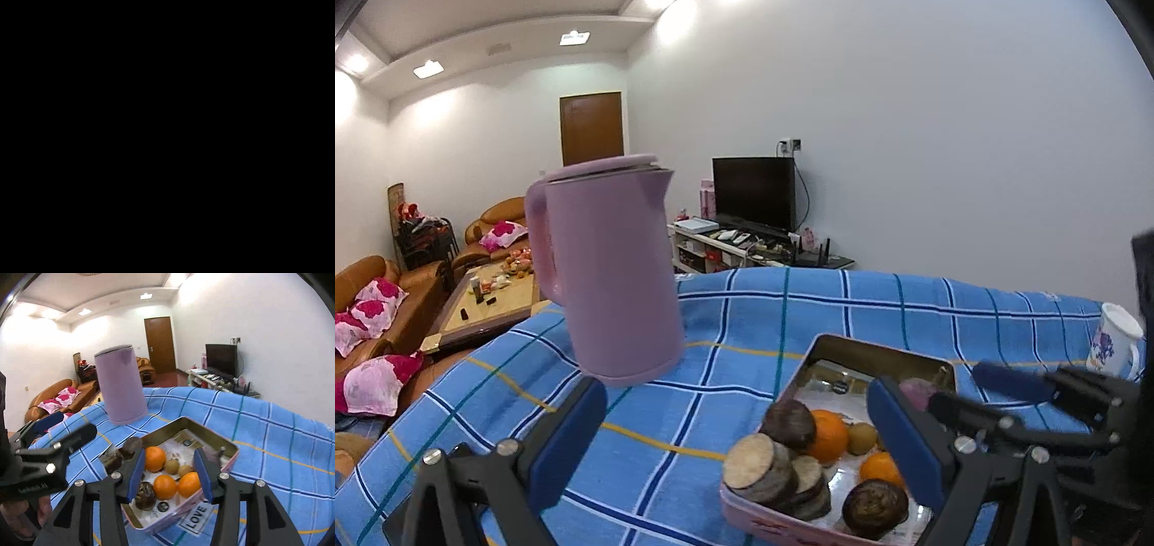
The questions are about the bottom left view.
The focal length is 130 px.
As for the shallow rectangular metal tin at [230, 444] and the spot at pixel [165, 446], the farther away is the spot at pixel [165, 446].
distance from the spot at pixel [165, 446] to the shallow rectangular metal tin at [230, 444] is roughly 13 cm
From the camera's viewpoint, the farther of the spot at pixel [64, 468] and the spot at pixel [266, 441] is the spot at pixel [266, 441].
